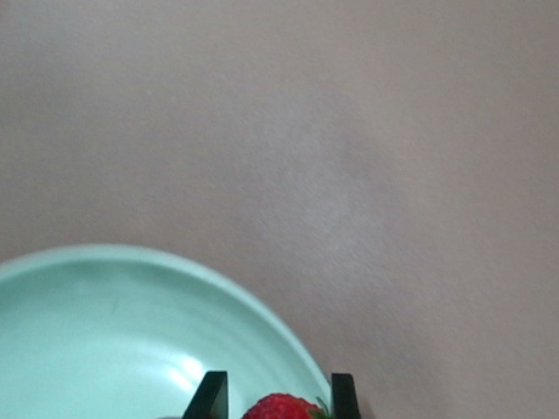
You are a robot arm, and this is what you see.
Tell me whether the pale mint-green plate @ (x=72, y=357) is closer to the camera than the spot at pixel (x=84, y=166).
yep

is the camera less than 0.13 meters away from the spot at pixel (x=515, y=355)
nope

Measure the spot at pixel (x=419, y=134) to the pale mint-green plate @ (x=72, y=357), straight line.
0.178 meters

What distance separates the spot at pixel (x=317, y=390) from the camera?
0.170 meters

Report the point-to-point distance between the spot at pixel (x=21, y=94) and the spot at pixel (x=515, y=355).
0.282 meters

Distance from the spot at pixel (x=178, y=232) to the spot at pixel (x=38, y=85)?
0.131 meters

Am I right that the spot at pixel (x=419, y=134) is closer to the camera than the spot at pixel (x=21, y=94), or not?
yep

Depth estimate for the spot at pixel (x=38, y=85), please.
0.274 meters

